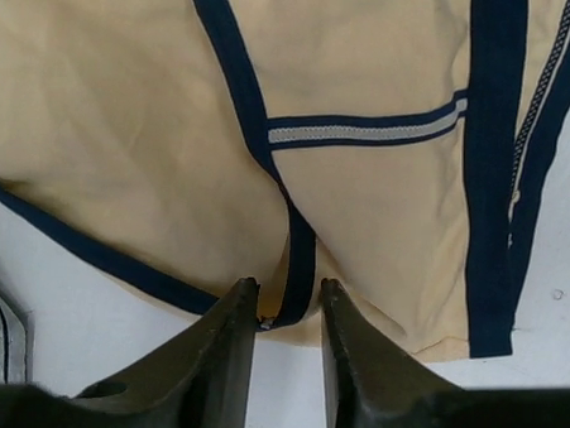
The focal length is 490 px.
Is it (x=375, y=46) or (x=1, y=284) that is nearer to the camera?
(x=375, y=46)

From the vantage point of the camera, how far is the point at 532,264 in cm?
16.3

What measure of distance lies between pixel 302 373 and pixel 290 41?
11.3 centimetres

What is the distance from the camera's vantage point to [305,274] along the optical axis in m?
0.153

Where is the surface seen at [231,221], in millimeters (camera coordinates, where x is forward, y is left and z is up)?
(149, 16, -2)

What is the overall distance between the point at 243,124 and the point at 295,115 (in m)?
0.015

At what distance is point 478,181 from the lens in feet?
0.482

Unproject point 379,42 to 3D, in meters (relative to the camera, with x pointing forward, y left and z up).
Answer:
(0.130, -0.025, 0.046)

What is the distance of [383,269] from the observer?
0.151m

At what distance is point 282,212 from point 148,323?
61 millimetres

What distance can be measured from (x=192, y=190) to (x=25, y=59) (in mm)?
56

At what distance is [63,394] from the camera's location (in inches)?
6.99

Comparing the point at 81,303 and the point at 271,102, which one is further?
the point at 81,303

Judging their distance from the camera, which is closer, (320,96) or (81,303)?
(320,96)

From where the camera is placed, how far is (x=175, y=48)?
13.6 centimetres

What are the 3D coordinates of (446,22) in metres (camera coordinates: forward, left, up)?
(0.130, -0.044, 0.052)

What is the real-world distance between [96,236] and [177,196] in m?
0.028

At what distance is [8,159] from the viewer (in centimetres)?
14.3

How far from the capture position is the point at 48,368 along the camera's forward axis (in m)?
0.173

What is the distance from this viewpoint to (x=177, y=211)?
0.148 m

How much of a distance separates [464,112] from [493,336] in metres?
0.081
